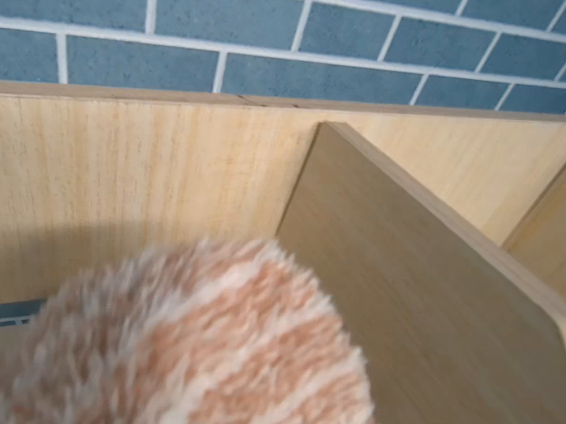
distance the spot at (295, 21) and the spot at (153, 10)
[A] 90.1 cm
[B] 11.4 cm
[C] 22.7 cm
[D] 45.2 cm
B
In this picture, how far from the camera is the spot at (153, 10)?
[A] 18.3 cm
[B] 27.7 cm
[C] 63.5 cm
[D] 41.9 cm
B
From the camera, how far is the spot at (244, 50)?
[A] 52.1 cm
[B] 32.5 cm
B
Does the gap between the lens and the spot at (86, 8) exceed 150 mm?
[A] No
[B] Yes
B
